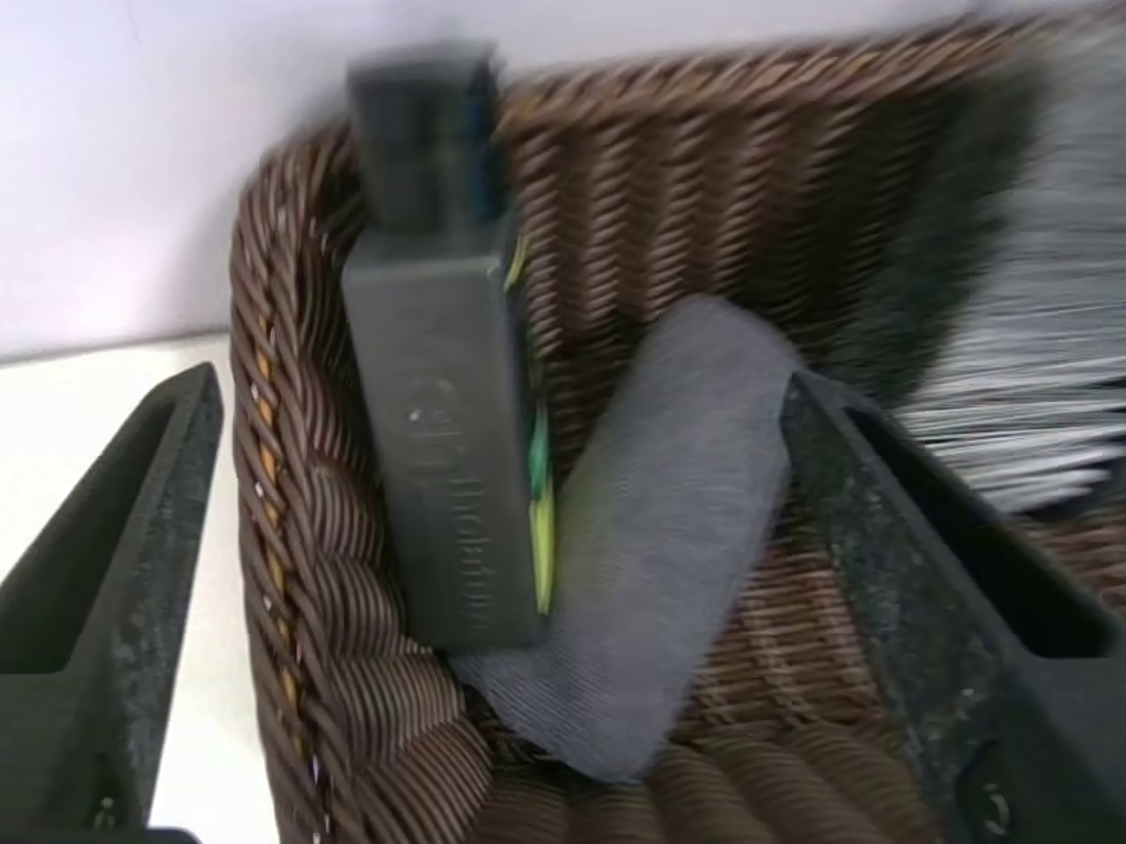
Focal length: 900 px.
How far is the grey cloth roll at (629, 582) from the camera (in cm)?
24.2
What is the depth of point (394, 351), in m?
0.189
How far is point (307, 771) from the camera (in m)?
0.177
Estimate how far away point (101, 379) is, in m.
0.329
